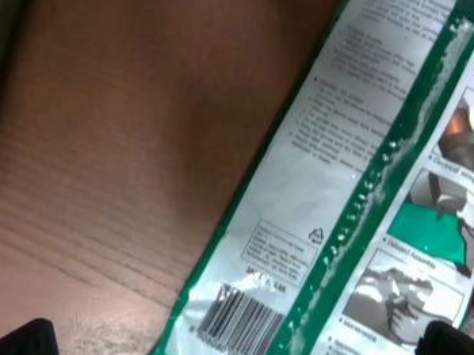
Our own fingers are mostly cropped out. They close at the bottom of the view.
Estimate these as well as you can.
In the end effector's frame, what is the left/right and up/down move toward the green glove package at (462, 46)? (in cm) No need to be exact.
12 right, 4 up
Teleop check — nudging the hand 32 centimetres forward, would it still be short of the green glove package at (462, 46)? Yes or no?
no
